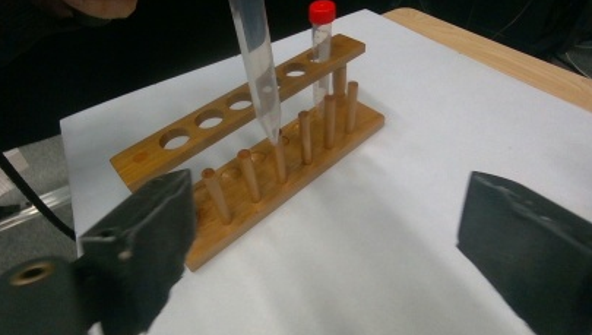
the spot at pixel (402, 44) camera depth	46.3 cm
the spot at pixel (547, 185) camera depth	27.7 cm
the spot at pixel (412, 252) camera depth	24.6 cm
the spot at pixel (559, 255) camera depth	6.3 cm
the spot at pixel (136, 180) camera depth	20.7 cm
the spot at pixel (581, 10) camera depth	123.1 cm
